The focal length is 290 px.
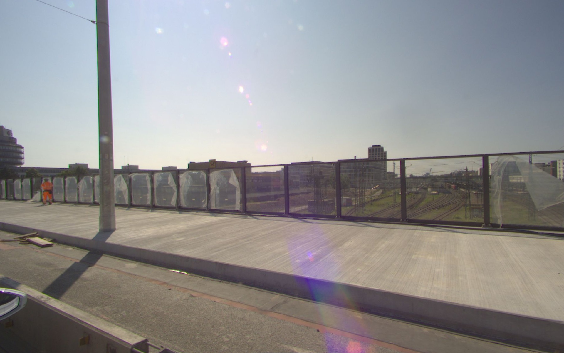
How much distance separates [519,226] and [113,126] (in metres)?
11.3

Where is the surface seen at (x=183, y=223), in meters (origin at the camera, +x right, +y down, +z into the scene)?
(-3.22, 1.30, 9.43)

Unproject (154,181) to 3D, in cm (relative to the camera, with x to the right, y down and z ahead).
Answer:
(-653, -5, 1474)

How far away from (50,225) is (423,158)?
12078 mm

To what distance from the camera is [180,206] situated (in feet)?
45.0

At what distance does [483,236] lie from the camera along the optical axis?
21.2ft

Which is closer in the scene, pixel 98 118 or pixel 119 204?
pixel 98 118

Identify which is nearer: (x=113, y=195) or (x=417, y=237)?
(x=417, y=237)

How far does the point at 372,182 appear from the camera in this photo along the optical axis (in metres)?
8.91

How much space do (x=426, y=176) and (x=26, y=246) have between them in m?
10.8

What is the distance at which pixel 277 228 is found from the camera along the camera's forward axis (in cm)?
802

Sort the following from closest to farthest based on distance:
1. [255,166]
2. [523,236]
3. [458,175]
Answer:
[523,236]
[458,175]
[255,166]

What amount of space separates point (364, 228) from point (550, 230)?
4220 millimetres

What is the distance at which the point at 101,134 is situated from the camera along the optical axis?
27.7 ft

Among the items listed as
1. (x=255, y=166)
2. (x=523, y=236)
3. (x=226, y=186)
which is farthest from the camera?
(x=226, y=186)

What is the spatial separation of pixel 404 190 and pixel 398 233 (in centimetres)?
185

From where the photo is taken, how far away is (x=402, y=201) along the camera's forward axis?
840cm

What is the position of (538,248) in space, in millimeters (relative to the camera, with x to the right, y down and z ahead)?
(4709, 1181, 5310)

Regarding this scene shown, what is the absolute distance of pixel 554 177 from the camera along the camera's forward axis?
6.73 metres

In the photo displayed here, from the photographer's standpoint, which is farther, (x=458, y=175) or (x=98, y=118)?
(x=98, y=118)

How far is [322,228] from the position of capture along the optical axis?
788cm

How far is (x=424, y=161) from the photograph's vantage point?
8.17 metres

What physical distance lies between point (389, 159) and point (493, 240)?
3.42m
